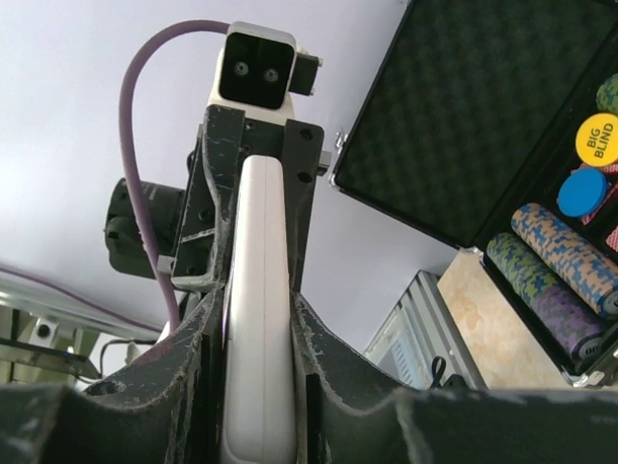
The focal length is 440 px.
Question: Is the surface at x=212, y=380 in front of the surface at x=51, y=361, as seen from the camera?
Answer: yes

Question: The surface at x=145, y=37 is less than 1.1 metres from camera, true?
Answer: yes

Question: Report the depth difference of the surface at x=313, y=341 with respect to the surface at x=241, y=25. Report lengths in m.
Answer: -0.151 metres

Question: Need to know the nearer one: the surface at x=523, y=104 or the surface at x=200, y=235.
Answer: the surface at x=200, y=235

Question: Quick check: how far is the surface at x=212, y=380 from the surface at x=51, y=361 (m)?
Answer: 0.693 metres

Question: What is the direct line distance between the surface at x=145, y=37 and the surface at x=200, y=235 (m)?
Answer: 0.450 metres

